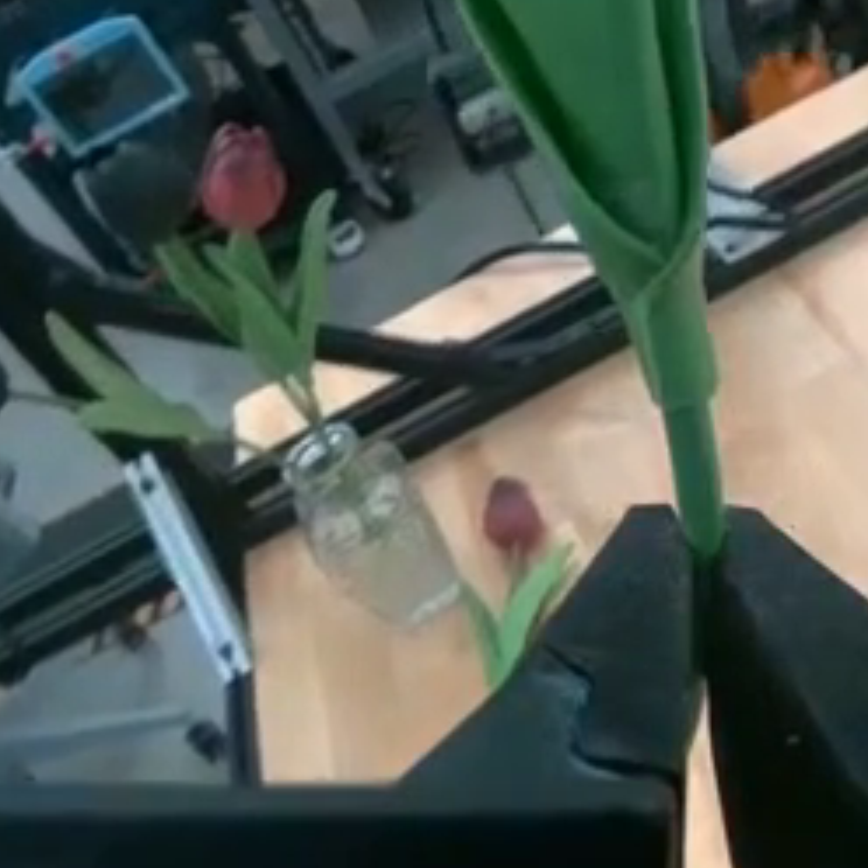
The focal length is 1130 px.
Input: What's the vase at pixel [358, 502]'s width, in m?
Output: approximately 0.065 m
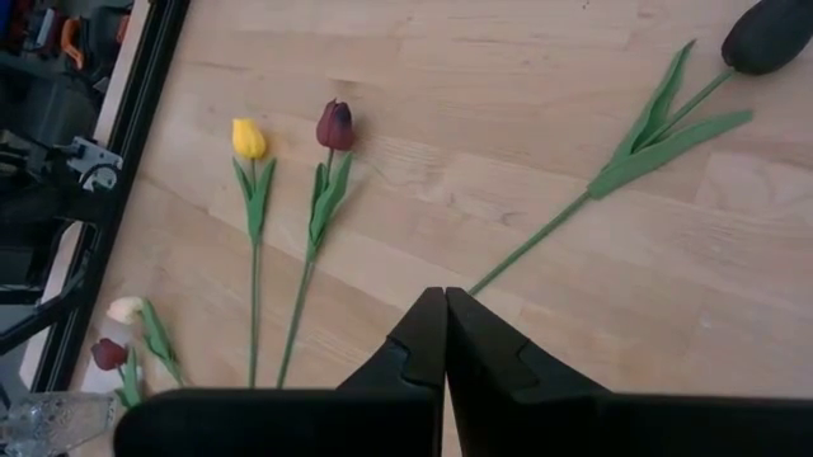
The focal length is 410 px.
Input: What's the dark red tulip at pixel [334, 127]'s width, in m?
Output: approximately 0.031 m
